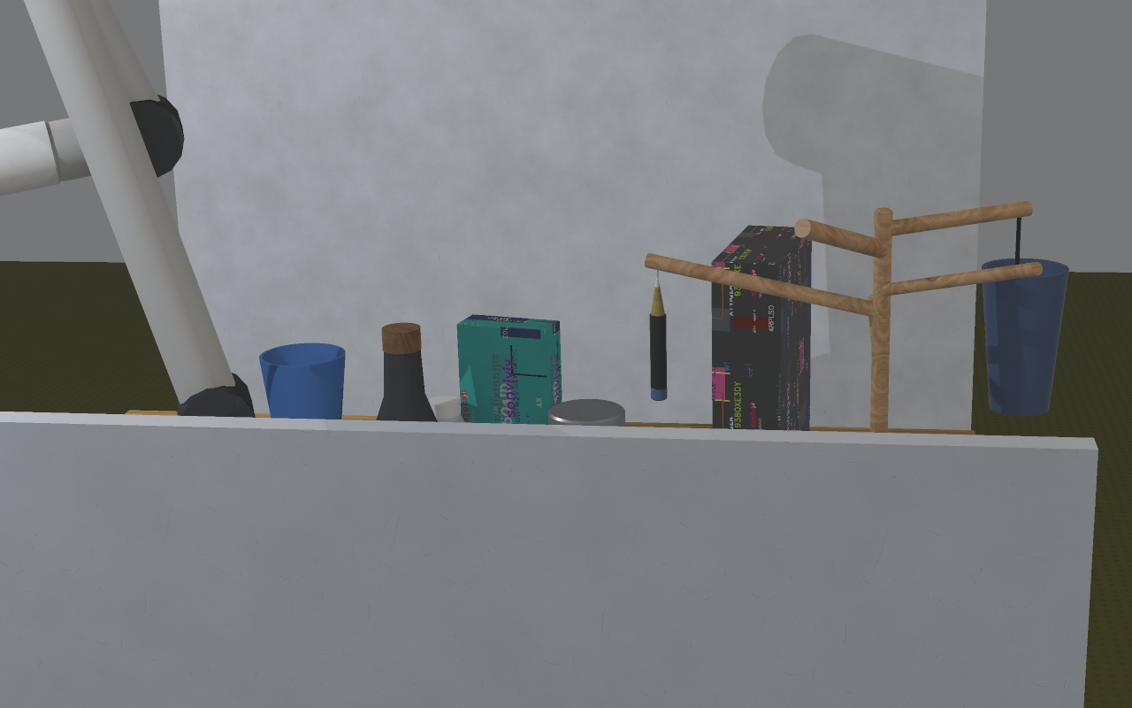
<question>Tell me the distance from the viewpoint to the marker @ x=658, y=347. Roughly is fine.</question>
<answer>1.4 m</answer>
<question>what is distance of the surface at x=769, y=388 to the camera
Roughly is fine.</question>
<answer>1.7 m</answer>
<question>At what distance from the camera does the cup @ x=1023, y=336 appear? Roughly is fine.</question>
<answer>1.4 m</answer>
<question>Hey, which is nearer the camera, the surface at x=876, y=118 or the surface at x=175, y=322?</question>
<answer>The surface at x=175, y=322</answer>
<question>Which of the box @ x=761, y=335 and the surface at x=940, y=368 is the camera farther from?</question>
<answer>The surface at x=940, y=368</answer>
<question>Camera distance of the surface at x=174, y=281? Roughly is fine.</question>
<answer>1.4 m</answer>
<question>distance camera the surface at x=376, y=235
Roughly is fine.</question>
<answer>2.1 m</answer>
